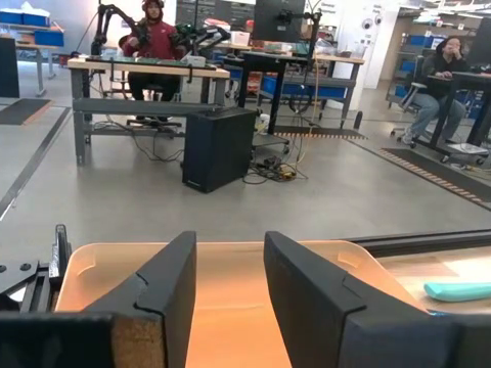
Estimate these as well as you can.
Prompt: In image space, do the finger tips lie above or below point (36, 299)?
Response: above

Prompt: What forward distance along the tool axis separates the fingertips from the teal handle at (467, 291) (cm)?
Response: 19.0 cm

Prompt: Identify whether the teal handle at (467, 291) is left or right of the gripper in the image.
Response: right

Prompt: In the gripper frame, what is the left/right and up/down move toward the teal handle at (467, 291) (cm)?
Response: right: 26.8 cm and down: 16.5 cm

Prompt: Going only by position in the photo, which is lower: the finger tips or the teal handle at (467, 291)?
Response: the teal handle at (467, 291)

